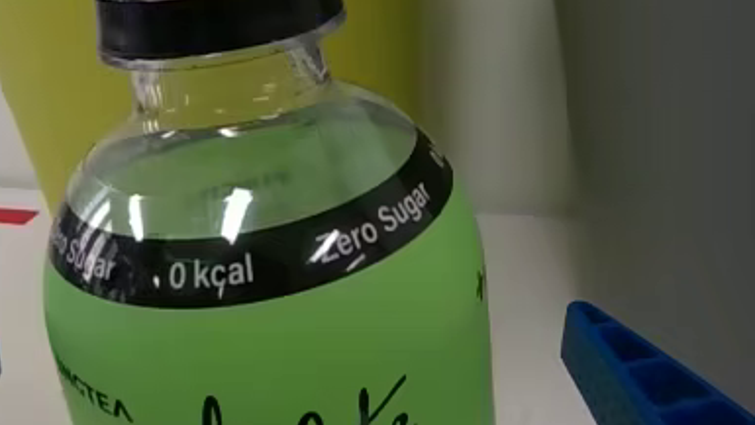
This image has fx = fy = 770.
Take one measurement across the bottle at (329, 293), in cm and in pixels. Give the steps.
Real span ≈ 5.5 cm
Edge pixels: (46, 311), (484, 284)
Apparent span = √((484 - 46)² + (311 - 284)²) = 439 px
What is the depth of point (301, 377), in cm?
8.2
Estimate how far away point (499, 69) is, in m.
0.400
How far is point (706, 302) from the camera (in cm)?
22.1
